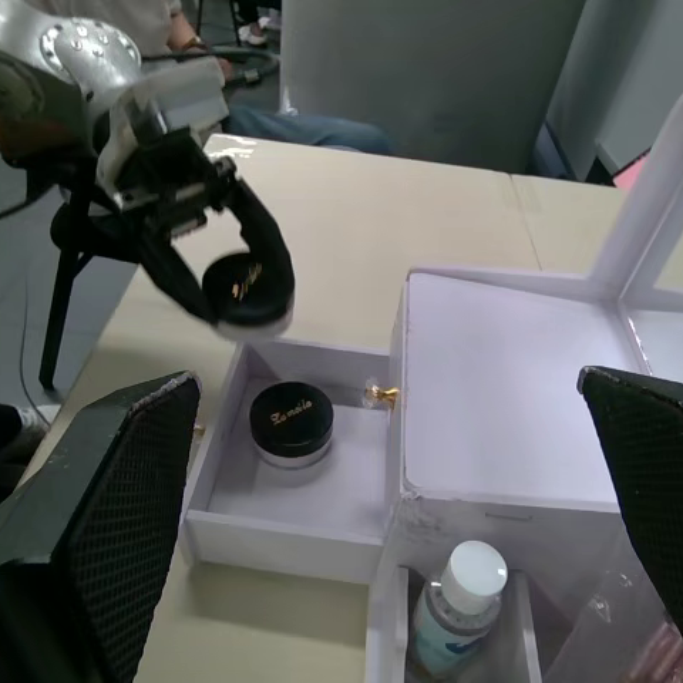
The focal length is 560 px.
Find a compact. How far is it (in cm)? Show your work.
Location: (290, 416)
Edges: (291, 382), (291, 470)
Size in the image = 470 - 382 = 88 px
True size ≈ 5.6 cm
Distance = focal length * true size / size in the image = 560 * 5.6 / 88 = 35.6 cm
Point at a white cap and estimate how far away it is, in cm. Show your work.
Location: (474, 579)
Edges: (453, 606), (492, 548)
Size in the image = sqrt((492 - 453)^2 + (606 - 548)^2) = 70 px
True size ≈ 2.7 cm
Distance = focal length * true size / size in the image = 560 * 2.7 / 70 = 21.6 cm
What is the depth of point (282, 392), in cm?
36.2
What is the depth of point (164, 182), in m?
0.293
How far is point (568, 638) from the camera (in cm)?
25.2
